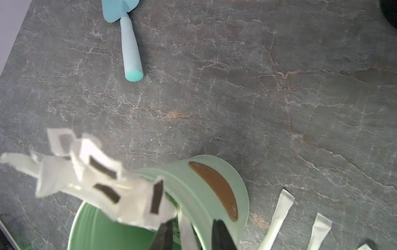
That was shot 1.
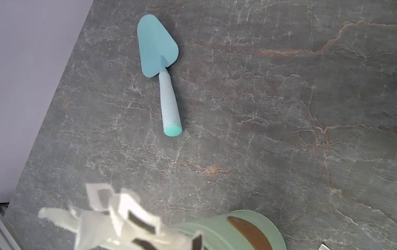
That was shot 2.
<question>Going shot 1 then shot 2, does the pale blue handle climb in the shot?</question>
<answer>no</answer>
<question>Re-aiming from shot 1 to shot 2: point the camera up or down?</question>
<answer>up</answer>
